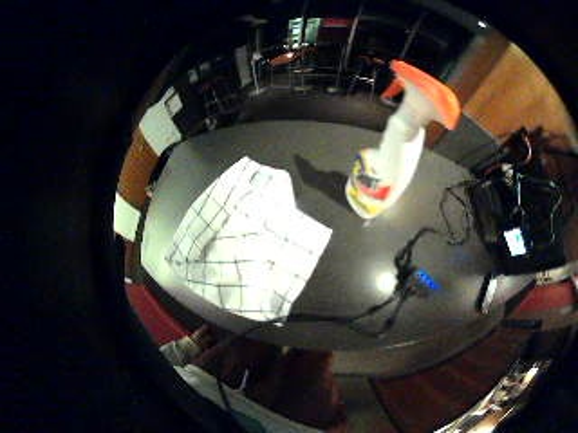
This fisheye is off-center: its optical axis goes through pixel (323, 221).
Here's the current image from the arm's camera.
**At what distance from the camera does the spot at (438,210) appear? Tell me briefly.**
The spot at (438,210) sits about 33.4 centimeters away.

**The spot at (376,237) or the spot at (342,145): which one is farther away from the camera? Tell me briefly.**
The spot at (342,145) is more distant.

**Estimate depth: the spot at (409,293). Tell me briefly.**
27.3 centimeters, roughly.

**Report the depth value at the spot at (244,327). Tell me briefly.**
The camera is 25.2 centimeters from the spot at (244,327).

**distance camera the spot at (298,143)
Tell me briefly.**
That's 38.1 centimeters.

